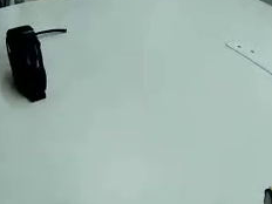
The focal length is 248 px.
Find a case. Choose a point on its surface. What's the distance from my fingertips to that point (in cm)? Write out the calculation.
Where the fingertips would meet: pixel (132, 189), depth ~ 12.5 cm
Case: pixel (26, 62), depth ~ 32.1 cm
Ahead = object depth - fingertip depth = 32.1 - 12.5 = 19.6 cm
Right of the fingertips ~ -13.9 cm
Down from the fingertips ~ -8.1 cm
Distance = sqrt(ahead**2 + right**2 + down**2) = sqrt(19.6**2 + (-13.9)**2 + (-8.1)**2) = 25.4 cm
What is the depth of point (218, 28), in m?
0.619
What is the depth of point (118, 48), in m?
0.478
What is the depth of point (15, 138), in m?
0.279
